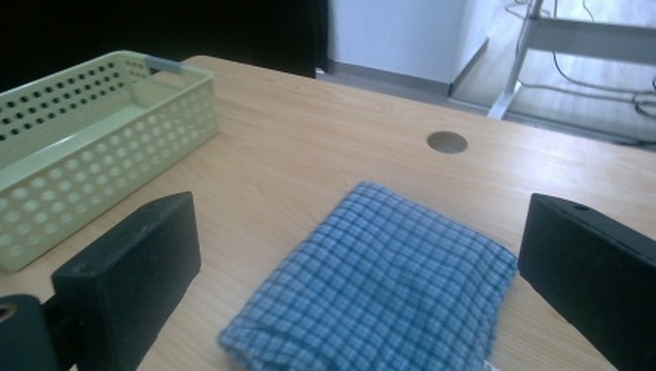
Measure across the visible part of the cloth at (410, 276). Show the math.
Physical size ≈ 18.2 cm
Edges: (271, 276), (512, 276)
Size in the image = 512 - 271 = 241 px
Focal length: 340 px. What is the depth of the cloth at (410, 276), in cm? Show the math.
Distance = focal length × physical size / size in the image = 340 × 18.2 / 241 = 25.7 cm
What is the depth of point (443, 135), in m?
0.436
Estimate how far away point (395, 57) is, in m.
1.760
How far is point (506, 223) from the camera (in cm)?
32.0
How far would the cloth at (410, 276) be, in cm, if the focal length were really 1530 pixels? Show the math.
Distance = focal length × physical size / size in the image = 1530 × 18.2 / 241 = 115.5 cm
